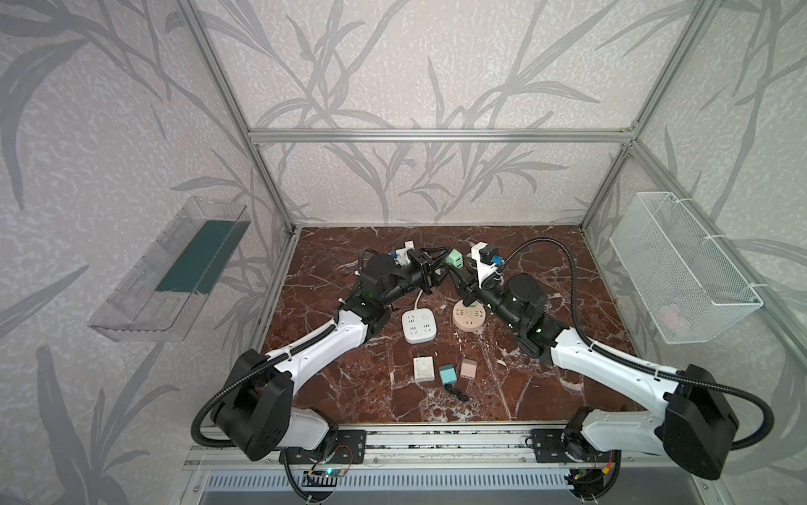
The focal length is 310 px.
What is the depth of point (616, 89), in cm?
88.4
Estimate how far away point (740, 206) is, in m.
0.671
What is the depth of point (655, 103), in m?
0.883
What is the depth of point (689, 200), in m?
0.782
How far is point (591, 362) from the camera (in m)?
0.513
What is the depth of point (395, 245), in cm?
118.1
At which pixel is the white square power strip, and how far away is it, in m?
(419, 325), 0.935 m
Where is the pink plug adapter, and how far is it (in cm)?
(468, 369), 86.2 cm
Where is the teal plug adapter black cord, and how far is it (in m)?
(447, 373), 0.852 m
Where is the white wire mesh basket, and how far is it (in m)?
(700, 297), 0.618 m
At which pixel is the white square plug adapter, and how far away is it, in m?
(423, 368), 0.853 m
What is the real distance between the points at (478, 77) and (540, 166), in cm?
39.0
